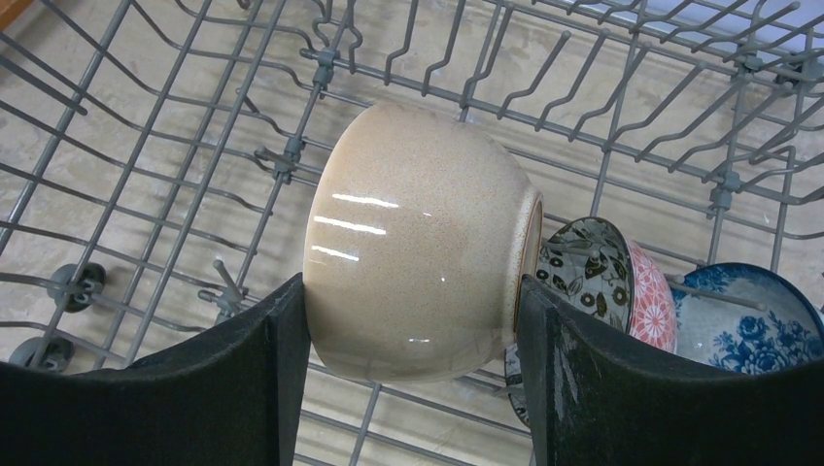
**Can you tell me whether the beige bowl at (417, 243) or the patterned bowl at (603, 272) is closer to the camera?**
beige bowl

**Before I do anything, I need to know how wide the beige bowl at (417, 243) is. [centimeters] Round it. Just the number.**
7

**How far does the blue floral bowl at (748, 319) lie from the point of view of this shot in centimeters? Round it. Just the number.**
25

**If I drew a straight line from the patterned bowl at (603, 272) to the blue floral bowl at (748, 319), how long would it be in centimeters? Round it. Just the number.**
9

